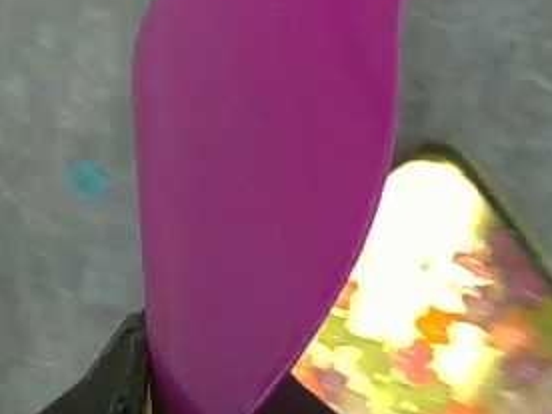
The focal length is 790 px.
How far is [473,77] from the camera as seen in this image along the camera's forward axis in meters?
0.355

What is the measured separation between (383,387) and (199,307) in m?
0.287

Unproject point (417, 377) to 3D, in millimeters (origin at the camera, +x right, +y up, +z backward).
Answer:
(66, -81, -378)

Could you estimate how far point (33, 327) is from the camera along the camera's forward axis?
435 mm

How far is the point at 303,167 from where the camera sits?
0.116 m

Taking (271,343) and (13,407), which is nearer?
(271,343)

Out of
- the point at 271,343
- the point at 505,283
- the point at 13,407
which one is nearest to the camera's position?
the point at 271,343

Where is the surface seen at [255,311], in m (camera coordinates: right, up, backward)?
(-0.003, -0.014, -0.109)

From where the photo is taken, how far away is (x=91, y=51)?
1.298 feet

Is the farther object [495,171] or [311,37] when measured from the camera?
[495,171]

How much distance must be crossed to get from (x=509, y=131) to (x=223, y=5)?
0.818 ft

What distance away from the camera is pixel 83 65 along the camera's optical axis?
39.8cm

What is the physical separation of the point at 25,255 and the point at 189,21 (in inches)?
12.83

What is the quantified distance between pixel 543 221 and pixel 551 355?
59mm

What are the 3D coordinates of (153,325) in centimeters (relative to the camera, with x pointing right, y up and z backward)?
(-1.9, -1.8, -11.6)

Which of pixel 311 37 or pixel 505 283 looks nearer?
pixel 311 37

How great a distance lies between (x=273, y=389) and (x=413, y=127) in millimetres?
281

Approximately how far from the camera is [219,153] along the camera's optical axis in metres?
0.121

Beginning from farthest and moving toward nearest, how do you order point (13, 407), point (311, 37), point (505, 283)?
point (13, 407), point (505, 283), point (311, 37)

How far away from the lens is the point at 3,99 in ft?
1.353

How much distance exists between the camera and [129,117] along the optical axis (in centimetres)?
39.7

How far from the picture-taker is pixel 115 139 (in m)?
0.401

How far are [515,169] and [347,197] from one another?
0.863 ft
